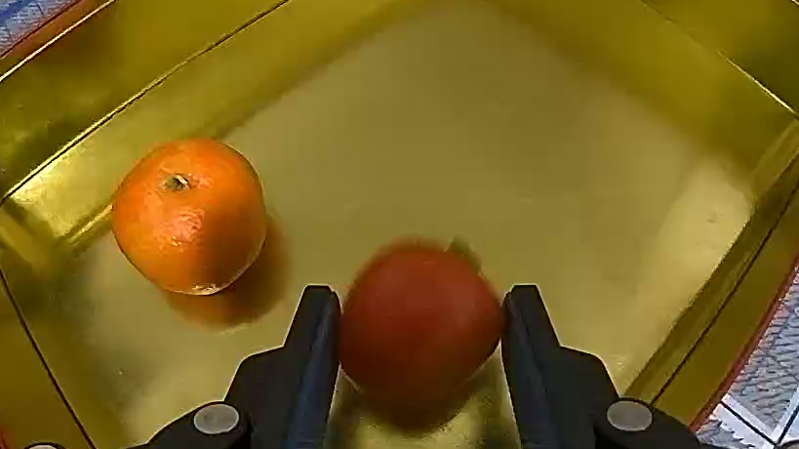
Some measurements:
<question>width of the red-orange tomato seen at (419, 312)? Round it. Spell it out.</question>
<answer>one inch</answer>
<question>Which of the orange seen at (191, 207) or the red-orange tomato seen at (419, 312) is the shorter distance from the camera?</question>
<answer>the red-orange tomato</answer>
